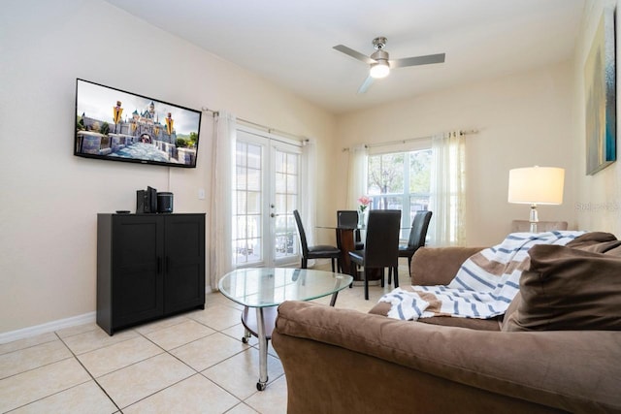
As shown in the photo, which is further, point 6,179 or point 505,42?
point 505,42

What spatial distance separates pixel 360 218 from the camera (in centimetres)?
427

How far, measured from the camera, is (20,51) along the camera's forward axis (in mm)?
2115

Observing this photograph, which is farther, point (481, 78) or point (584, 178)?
point (481, 78)

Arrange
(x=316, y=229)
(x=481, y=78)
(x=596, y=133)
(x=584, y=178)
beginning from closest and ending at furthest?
(x=596, y=133) → (x=584, y=178) → (x=481, y=78) → (x=316, y=229)

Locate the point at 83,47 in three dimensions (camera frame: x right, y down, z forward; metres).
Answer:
(-1.93, -1.35, 2.40)

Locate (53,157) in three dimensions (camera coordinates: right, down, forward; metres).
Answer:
(-2.07, -0.40, 2.27)

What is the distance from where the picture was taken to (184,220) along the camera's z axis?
266 cm

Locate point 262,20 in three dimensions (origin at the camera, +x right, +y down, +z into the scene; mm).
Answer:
(-468, -1814, 2748)

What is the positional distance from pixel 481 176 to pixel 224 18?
3.73 meters

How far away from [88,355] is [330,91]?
414 cm

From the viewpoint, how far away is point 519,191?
2391mm

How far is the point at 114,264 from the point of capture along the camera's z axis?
220 centimetres

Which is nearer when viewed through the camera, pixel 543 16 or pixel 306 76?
pixel 543 16

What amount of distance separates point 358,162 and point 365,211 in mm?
958

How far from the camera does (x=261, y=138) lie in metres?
4.04

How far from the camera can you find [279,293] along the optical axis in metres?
1.88

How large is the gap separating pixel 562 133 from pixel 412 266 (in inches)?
120

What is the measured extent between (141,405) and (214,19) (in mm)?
3113

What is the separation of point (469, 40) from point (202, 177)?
329 cm

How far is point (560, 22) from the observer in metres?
2.75

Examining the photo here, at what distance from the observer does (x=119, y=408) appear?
1.40 metres

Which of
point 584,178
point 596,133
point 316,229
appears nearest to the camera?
point 596,133
